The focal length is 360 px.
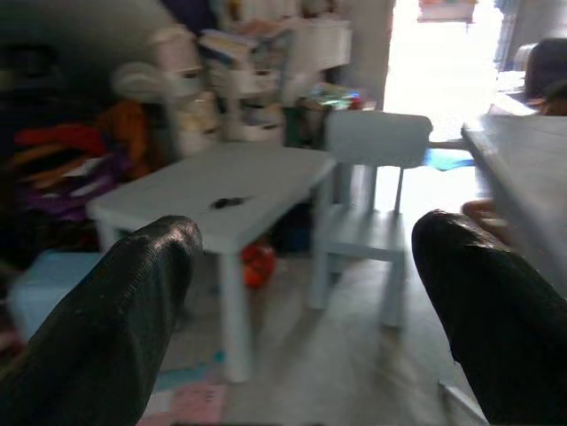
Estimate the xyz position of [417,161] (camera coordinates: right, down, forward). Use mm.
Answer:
(421, -159, 1130)

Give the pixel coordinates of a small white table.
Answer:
[221,191]

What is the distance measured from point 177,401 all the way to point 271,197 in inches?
22.66

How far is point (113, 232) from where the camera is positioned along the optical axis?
96.9 centimetres

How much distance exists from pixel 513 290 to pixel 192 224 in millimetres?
80

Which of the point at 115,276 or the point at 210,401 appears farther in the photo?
the point at 210,401

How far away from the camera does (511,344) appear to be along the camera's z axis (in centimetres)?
6.5

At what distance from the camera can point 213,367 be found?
0.99 meters

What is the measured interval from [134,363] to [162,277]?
1.8 cm

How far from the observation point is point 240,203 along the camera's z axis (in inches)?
37.11

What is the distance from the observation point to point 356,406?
88.3 centimetres

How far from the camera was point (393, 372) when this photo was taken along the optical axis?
0.97 m

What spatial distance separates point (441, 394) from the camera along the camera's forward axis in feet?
2.97

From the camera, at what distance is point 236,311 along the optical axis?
0.87m

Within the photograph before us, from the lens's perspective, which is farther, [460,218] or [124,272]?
[460,218]

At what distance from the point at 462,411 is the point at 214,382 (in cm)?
63.0

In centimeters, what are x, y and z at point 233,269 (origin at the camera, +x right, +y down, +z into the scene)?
(-12.1, 13.7, 85.1)

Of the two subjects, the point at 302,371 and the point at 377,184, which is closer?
the point at 302,371
